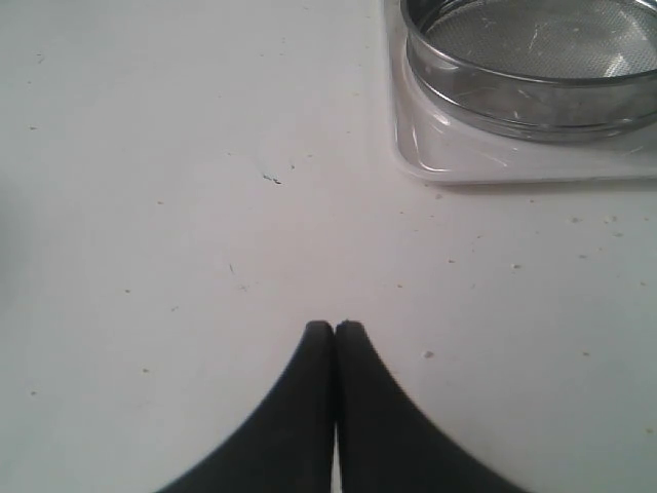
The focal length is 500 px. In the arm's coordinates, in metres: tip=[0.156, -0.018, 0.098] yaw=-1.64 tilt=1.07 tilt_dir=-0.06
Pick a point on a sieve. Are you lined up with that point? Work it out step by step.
Sieve: at (537, 89)
Going straight down, the gripper lands at: (334, 480)
Offset right in the image ≈ 0.114 m
Offset up in the image ≈ 0.185 m
Image right, in the arm's axes = (cos(yaw), sin(yaw)) = (cos(-1.64), sin(-1.64)) = (-0.069, -0.998)
Image up, in the arm's axes = (-sin(yaw), cos(yaw)) = (0.998, -0.069)
Move = offset right × image right + offset up × image up = 0.114 × (-0.069, -0.998) + 0.185 × (0.998, -0.069) = (0.177, -0.127) m
Goal = tip + move = (0.156, -0.018) + (0.177, -0.127) = (0.333, -0.145) m
Length of the move = √(0.177² + (-0.127)²) = 0.218 m
Lined up (within 0.02 m)? 0.218 ≥ 0.02, so no
